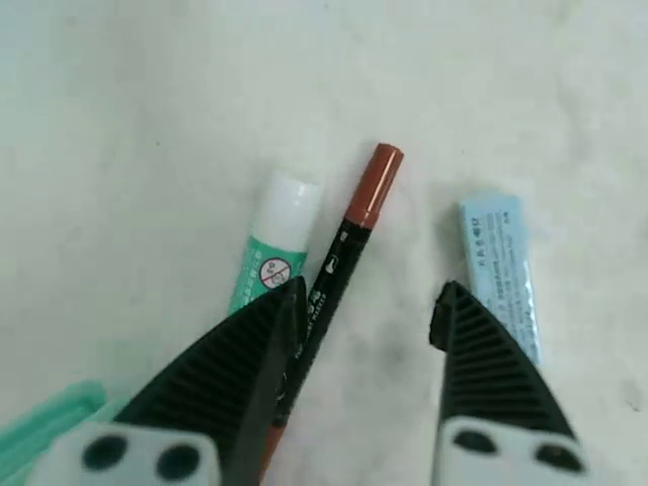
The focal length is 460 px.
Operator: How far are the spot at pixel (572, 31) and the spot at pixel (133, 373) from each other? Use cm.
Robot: 19.4cm
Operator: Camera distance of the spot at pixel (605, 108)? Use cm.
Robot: 13.7cm
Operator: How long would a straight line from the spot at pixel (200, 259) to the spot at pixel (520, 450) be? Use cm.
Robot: 12.7cm
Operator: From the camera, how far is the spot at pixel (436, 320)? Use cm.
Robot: 12.6cm
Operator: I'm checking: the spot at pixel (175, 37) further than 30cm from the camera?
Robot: no
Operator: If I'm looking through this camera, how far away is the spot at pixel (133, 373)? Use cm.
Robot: 18.1cm
